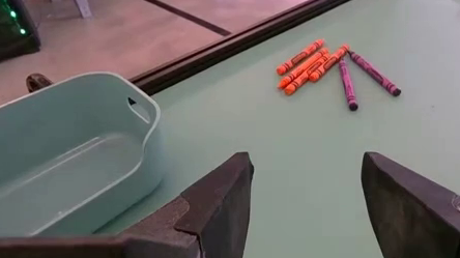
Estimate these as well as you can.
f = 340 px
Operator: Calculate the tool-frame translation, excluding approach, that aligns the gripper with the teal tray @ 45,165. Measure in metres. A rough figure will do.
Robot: 0.20 to the left, 0.08 down
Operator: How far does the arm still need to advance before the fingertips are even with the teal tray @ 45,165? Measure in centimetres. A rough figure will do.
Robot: 14
